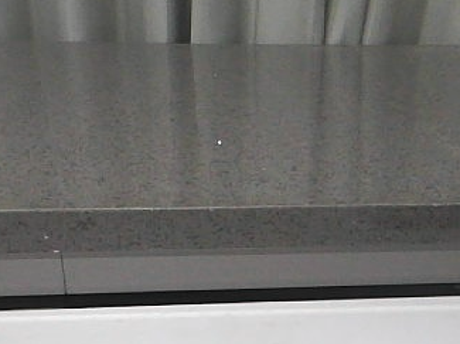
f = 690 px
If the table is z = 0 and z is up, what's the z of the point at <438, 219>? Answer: 82 mm
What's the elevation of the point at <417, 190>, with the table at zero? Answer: 97 mm
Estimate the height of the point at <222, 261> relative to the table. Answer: 40 mm
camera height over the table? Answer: 339 mm
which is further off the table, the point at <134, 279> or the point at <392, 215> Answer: The point at <392, 215>
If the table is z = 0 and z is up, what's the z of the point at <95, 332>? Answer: 0 mm
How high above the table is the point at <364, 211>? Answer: 90 mm
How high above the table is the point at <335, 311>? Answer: 0 mm
